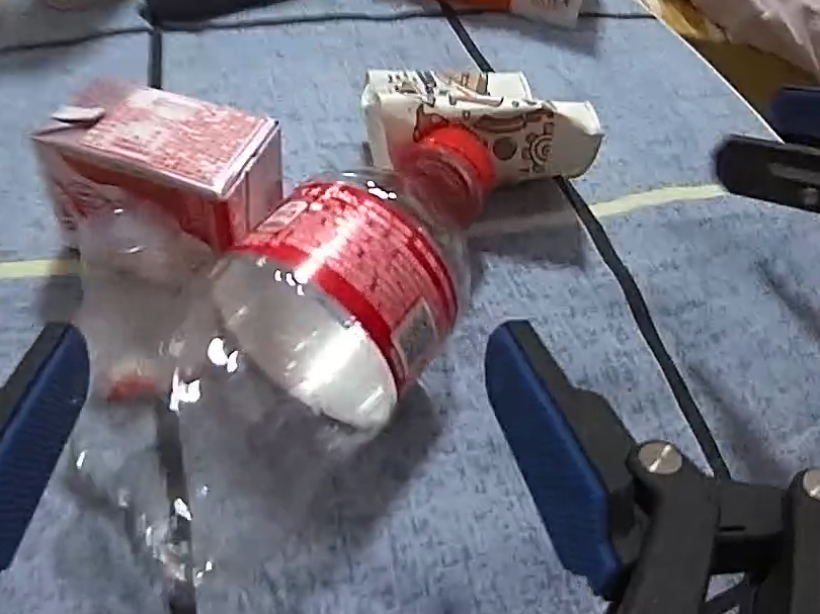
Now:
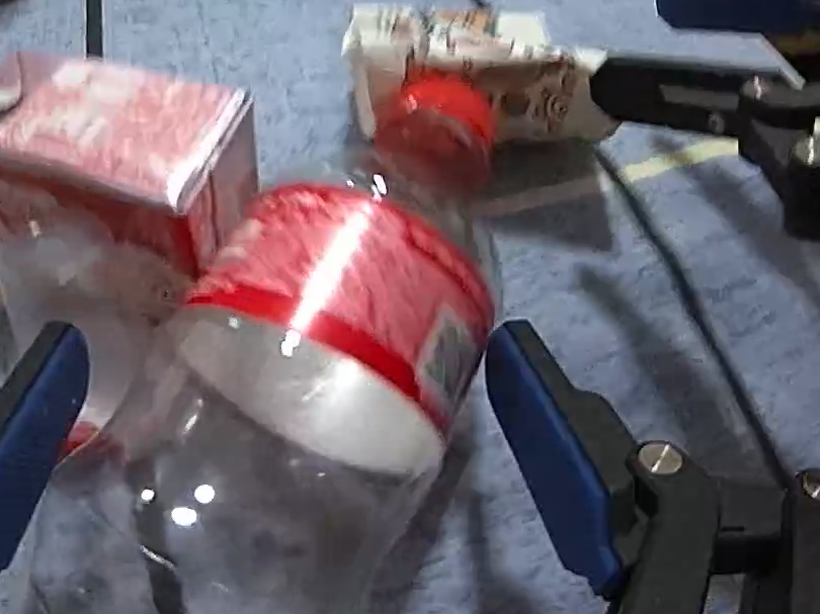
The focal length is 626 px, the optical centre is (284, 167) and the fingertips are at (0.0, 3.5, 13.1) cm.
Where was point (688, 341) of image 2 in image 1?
[638, 346]
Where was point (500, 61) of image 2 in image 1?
[492, 112]
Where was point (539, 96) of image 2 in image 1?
[524, 141]
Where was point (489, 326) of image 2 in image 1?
[459, 318]
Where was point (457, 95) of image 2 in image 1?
[459, 140]
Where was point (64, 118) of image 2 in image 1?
[137, 129]
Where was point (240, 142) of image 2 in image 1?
[270, 157]
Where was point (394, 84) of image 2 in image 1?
[406, 130]
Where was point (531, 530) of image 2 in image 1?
[484, 483]
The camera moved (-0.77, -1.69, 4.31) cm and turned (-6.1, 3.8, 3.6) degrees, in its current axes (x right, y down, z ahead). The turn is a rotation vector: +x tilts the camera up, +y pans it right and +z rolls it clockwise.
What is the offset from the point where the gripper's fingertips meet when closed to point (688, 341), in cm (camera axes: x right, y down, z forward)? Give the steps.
Match in image 1: (638, 346)
Lens distortion: too large to triangulate
Estimated depth: about 14.7 cm
Right of the camera: about 11.6 cm
Down from the camera: about 5.0 cm
From the fingertips = (right, down, depth) - fingertips = (11.6, 5.0, 14.7) - (0.0, 3.5, 13.1) = (11.6, 1.5, 1.6) cm
Is that point where the fingertips would close? no
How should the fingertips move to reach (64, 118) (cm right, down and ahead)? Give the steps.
Match in image 1: (137, 129)
Lens distortion: small
Corrected for the turn = (137, 129) rotated by (6.1, -3.8, -3.6) degrees = (86, 71)
Shift in y = 71 - 118 = -47 px
Pixels from centre = 71 - 167 = -96 px
Depth = (focal length * move down - pixels from centre * move ahead) / shift = (626 * (-1.69) - (-96) * 4.31) / (-47) = (-1057.94 - (-413.76)) / (-47) = -644.18 / (-47) = 13.7 cm
Right of the camera: about -5.1 cm
Down from the camera: about -1.1 cm
From the fingertips = (right, down, depth) - fingertips = (-5.1, -1.1, 13.7) - (0.0, 3.5, 13.1) = (-5.1, -4.6, 0.6) cm
Is that point where the fingertips would close? no
